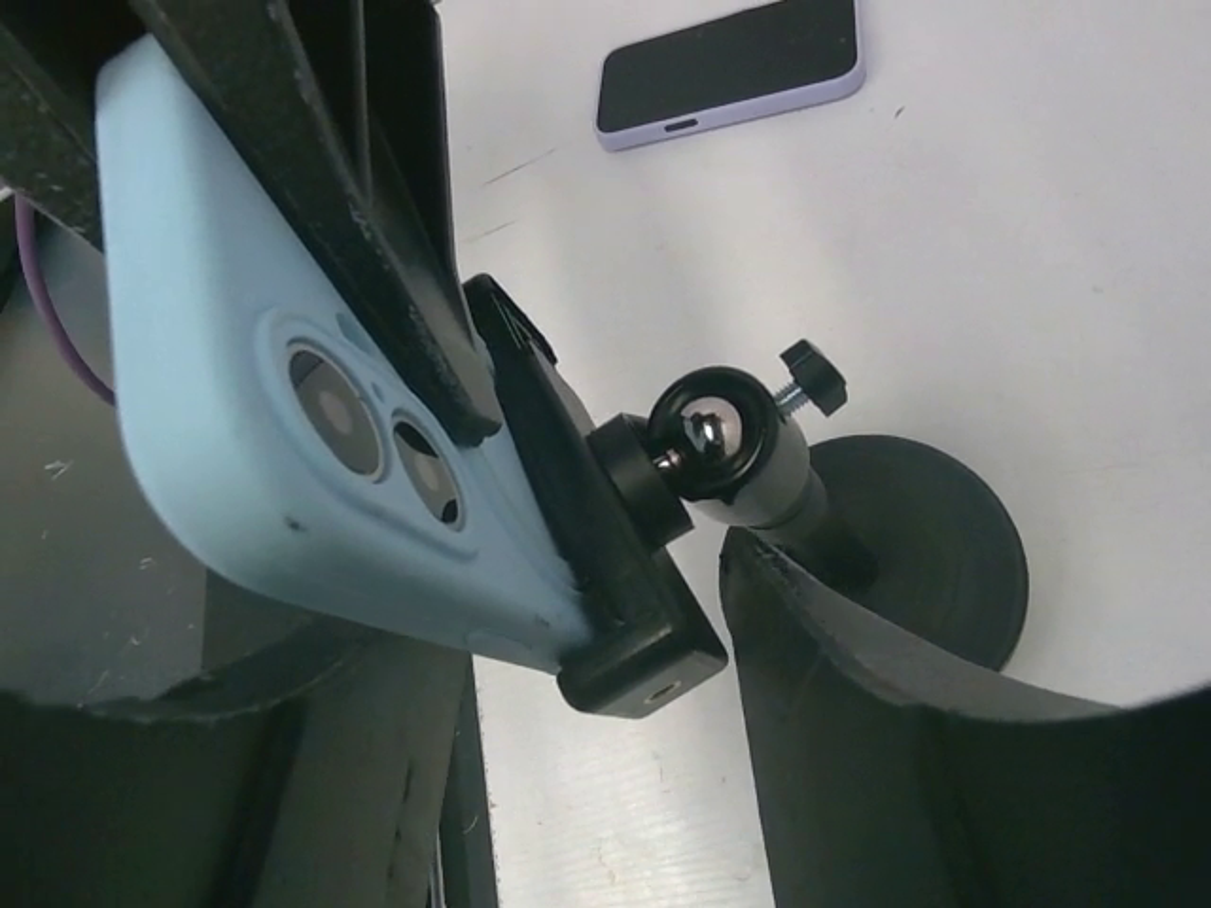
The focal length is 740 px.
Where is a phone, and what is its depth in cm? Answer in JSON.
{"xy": [788, 55], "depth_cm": 39.2}
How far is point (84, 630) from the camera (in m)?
0.447
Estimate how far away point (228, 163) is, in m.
0.078
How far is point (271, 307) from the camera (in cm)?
7.2
